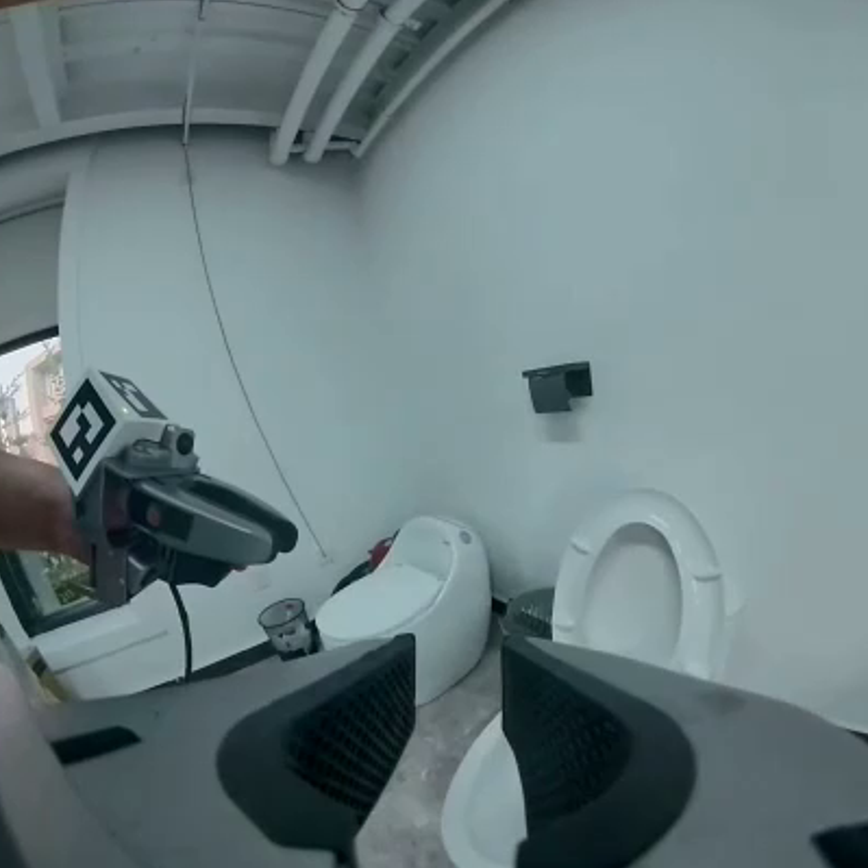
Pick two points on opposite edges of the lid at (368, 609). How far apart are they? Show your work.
True size ≈ 42.4 cm
Opposite edges: (325, 634), (429, 574)
Apparent size = √((429 − 325)² + (634 − 574)²) = 120 px
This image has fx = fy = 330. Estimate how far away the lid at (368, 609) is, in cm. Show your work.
Depth = focal length × true size / apparent size = 330 × 42.4 / 120 = 116.6 cm
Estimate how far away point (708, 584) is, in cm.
50.6
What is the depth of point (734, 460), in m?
0.69
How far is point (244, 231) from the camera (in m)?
1.25
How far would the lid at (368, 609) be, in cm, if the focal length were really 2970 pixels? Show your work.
Depth = focal length × true size / apparent size = 2970 × 42.4 / 120 = 1049.4 cm
